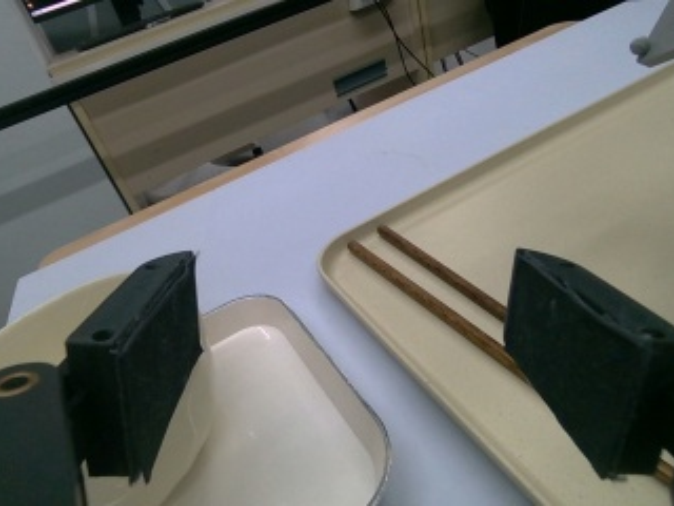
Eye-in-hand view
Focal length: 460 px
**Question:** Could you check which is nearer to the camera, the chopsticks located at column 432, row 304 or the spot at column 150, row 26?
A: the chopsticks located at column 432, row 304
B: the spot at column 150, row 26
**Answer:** A

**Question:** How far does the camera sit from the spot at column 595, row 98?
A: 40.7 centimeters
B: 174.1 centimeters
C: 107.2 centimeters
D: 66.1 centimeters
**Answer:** A

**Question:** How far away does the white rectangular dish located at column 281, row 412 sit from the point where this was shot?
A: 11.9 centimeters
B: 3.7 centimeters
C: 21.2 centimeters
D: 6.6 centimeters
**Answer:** C

